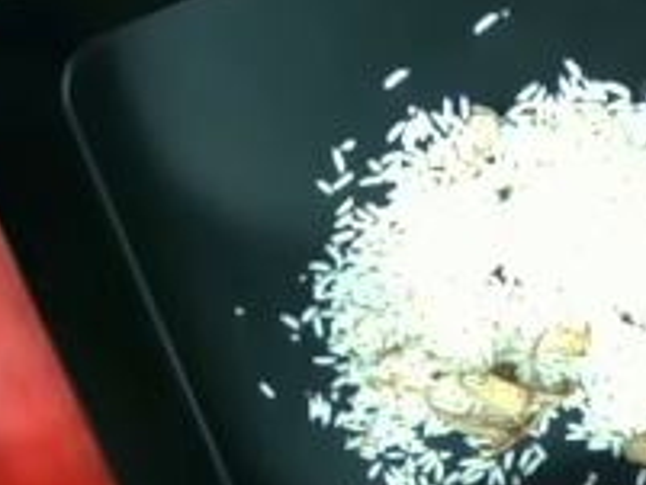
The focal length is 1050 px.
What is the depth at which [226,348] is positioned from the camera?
0.296 m

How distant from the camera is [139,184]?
0.963 ft

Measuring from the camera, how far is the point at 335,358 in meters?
0.289

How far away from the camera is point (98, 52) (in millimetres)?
290

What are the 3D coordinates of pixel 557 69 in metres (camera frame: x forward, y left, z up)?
(0.263, -0.060, 0.043)

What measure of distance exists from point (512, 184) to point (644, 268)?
0.132 feet

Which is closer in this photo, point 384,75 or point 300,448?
point 384,75

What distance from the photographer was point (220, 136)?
28.6 centimetres

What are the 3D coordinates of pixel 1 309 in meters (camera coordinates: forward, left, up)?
(0.310, 0.090, -0.020)

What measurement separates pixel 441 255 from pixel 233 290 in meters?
0.059

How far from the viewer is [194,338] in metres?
0.298

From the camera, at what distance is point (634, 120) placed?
26.0cm

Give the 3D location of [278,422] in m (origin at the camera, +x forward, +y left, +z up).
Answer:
(0.297, 0.012, -0.051)

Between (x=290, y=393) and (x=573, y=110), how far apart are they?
10.9 centimetres

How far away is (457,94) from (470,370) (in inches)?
2.85

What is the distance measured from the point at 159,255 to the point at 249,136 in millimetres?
42

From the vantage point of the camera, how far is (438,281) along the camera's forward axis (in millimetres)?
276

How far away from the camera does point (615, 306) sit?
265 millimetres

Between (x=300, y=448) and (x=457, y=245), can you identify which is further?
(x=300, y=448)
